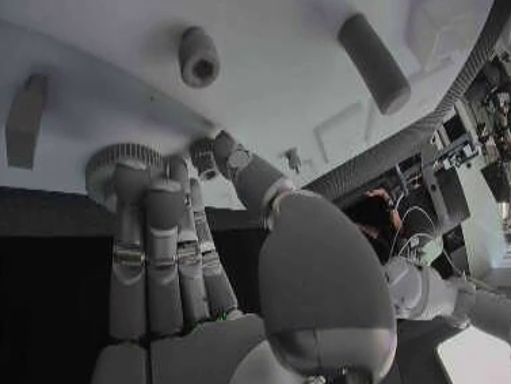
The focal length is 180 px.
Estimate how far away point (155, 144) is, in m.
0.111
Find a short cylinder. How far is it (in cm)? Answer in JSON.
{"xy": [199, 54], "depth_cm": 4.7}
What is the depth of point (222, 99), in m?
0.090
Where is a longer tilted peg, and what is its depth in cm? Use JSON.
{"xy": [372, 61], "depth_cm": 5.4}
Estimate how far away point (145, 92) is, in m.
0.075
